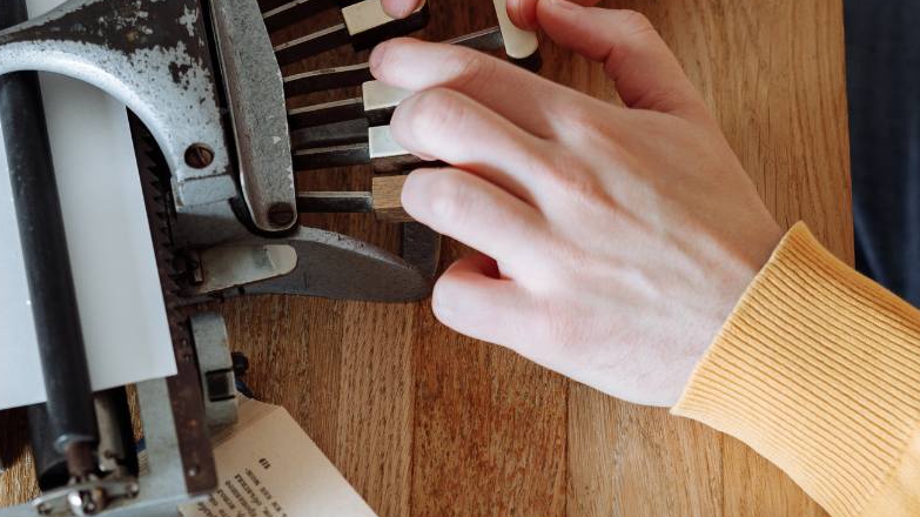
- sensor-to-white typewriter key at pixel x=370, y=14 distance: 27.4 inches
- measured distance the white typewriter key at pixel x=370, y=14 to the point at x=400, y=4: 0.6 inches
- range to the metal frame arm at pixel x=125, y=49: 24.0 inches
